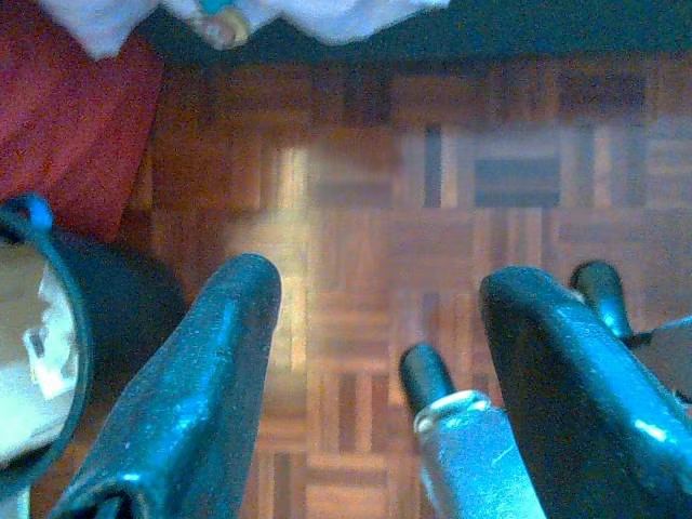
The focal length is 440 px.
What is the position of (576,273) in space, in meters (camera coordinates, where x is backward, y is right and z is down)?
(-0.641, 0.342, 0.019)

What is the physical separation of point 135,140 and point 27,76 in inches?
7.04

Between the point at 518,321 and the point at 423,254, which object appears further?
the point at 423,254

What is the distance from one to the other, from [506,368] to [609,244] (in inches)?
25.65

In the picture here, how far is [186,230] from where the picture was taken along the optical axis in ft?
2.286

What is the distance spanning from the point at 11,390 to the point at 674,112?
959 mm

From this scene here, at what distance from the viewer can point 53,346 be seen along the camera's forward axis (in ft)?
1.749

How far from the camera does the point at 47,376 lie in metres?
0.526

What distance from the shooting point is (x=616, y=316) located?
2.009 ft

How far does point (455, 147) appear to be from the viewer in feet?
2.141

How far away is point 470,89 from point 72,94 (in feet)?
1.751

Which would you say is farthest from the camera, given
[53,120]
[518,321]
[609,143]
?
[609,143]

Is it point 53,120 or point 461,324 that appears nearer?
point 53,120

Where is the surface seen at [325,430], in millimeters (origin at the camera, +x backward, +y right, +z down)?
(-681, -33, 269)

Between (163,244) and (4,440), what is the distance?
326 mm

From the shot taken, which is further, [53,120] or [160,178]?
[160,178]

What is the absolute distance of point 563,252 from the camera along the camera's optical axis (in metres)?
0.640

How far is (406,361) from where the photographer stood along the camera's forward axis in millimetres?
649

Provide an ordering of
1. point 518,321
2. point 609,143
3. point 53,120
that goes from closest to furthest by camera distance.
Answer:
point 518,321
point 53,120
point 609,143

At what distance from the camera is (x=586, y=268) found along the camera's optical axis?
2.097 feet

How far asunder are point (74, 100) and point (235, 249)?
288 mm

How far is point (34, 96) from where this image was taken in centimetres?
47.3

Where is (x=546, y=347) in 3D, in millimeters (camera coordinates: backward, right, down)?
(-70, 32, 14)
